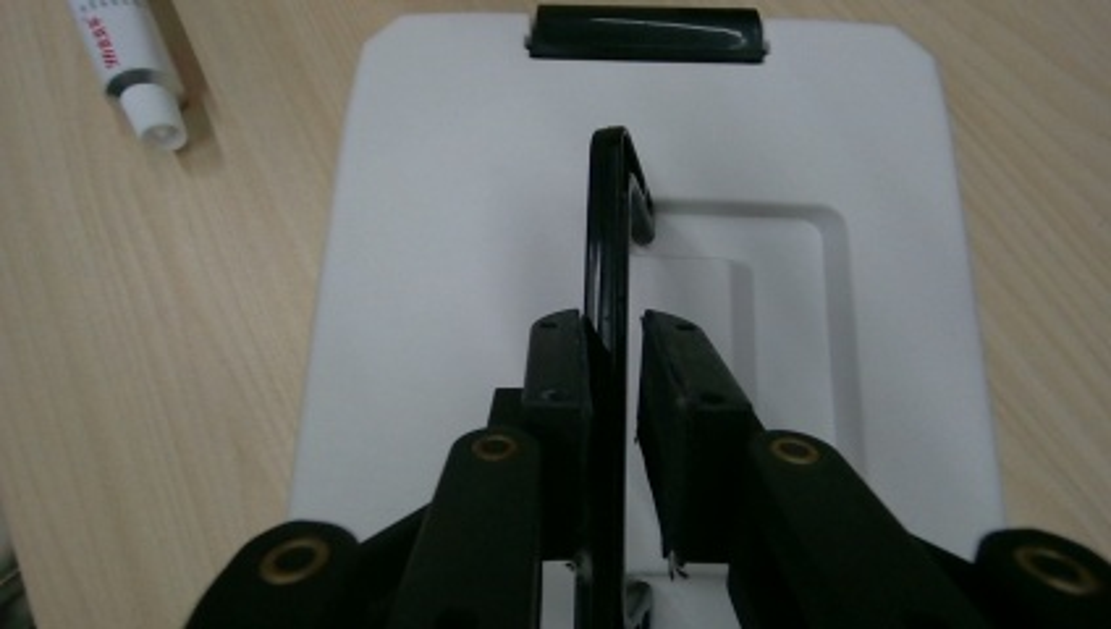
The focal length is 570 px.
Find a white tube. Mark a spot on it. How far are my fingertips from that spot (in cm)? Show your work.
Where the fingertips would meet: at (599, 347), depth ≈ 11.2 cm
White tube: at (116, 27), depth ≈ 18.0 cm
Forward = object depth − fingertip depth = 18.0 − 11.2 = 6.8 cm
Right of the fingertips ≈ -14.8 cm
Down from the fingertips ≈ -9.8 cm
Straight-line distance = √(forward² + right² + down²) = √(6.8² + (-14.8)² + (-9.8)²) = 19.0 cm
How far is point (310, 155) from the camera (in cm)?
19.0
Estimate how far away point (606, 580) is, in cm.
7.9
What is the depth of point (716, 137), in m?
0.16
